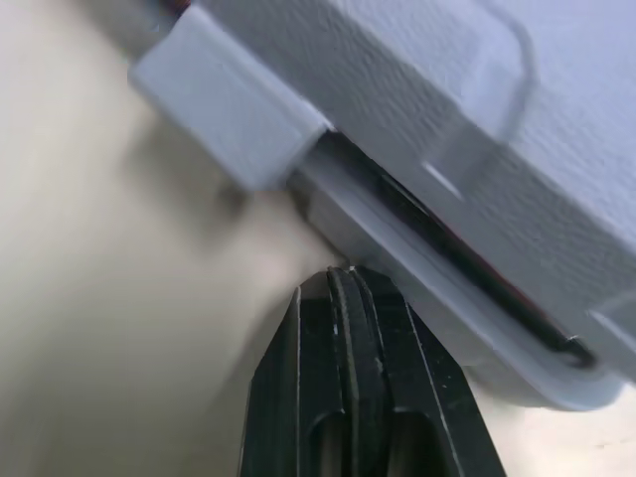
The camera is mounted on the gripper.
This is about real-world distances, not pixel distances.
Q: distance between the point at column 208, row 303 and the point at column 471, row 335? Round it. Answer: approx 0.06 metres
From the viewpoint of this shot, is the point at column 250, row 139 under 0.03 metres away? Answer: no
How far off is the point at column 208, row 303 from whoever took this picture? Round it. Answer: I'd estimate 0.09 metres.
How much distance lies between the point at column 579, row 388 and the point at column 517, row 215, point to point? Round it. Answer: Around 0.04 metres.
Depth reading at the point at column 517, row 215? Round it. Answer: It's about 0.06 metres away.
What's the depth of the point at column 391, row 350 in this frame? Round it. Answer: Looks like 0.06 metres.
